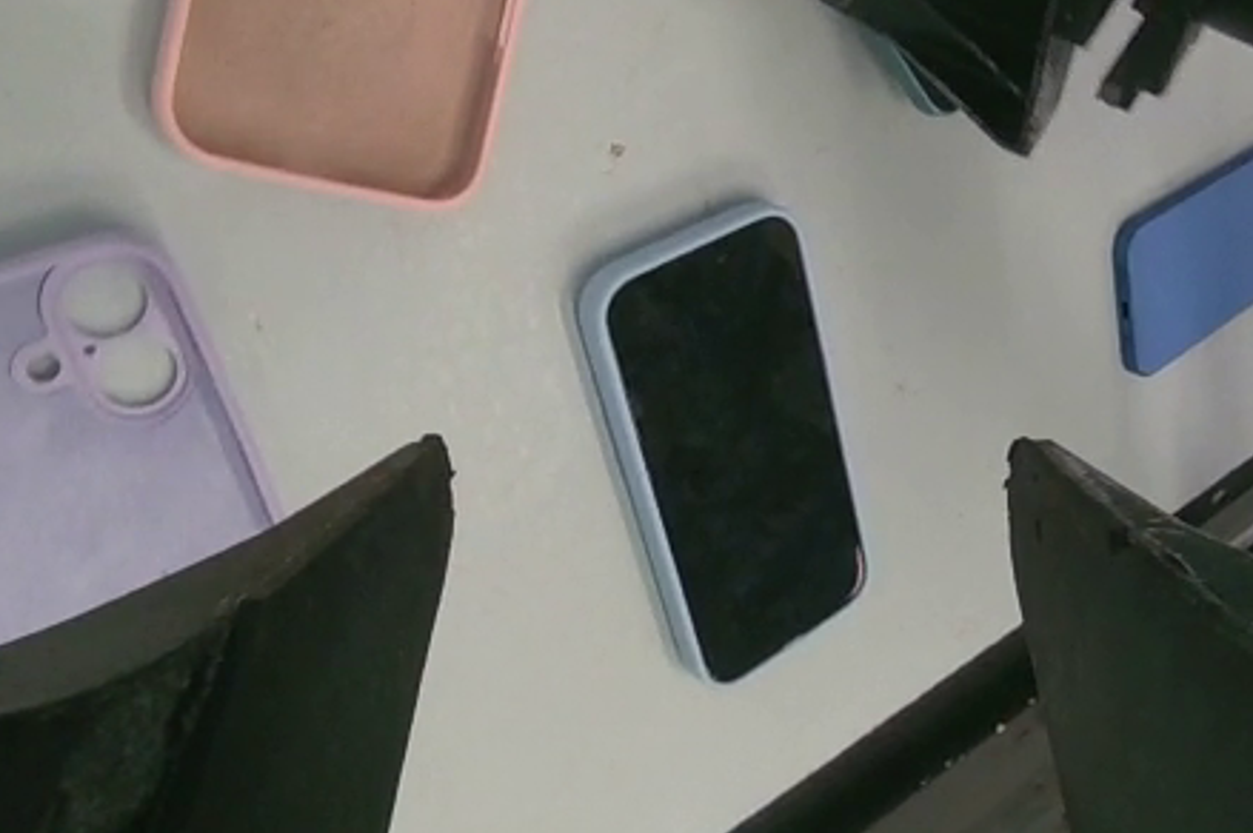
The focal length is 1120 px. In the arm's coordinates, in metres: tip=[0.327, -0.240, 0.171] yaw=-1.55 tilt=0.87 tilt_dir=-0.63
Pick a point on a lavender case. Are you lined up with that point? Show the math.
Lavender case: at (32, 452)
Where the gripper would land, going straight down: (356, 292)
Gap right in the image ≈ -0.073 m
Gap up in the image ≈ -0.027 m
Image right, in the arm's axes = (cos(yaw), sin(yaw)) = (cos(-1.55), sin(-1.55)) = (0.021, -1.000)
Image up, in the arm's axes = (-sin(yaw), cos(yaw)) = (1.000, 0.021)
Move = gap right × image right + gap up × image up = -0.073 × (0.021, -1.000) + (-0.027) × (1.000, 0.021) = (-0.029, 0.072) m
Target = tip + move = (0.327, -0.240) + (-0.029, 0.072) = (0.298, -0.168) m
Length of the move = √((-0.029)² + 0.072²) = 0.078 m
Lined up (within 0.02 m)? 0.078 ≥ 0.02, so no
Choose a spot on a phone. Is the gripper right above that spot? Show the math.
Phone: at (700, 326)
Where the gripper would land, going straight down: (356, 292)
Gap right in the image ≈ 0.096 m
Gap up in the image ≈ -0.020 m
Image right, in the arm's axes = (cos(yaw), sin(yaw)) = (cos(-1.55), sin(-1.55)) = (0.021, -1.000)
Image up, in the arm's axes = (-sin(yaw), cos(yaw)) = (1.000, 0.021)
Move = gap right × image right + gap up × image up = 0.096 × (0.021, -1.000) + (-0.020) × (1.000, 0.021) = (-0.018, -0.096) m
Target = tip + move = (0.327, -0.240) + (-0.018, -0.096) = (0.309, -0.336) m
Length of the move = √((-0.018)² + (-0.096)²) = 0.098 m
Lined up (within 0.02 m)? 0.098 ≥ 0.02, so no
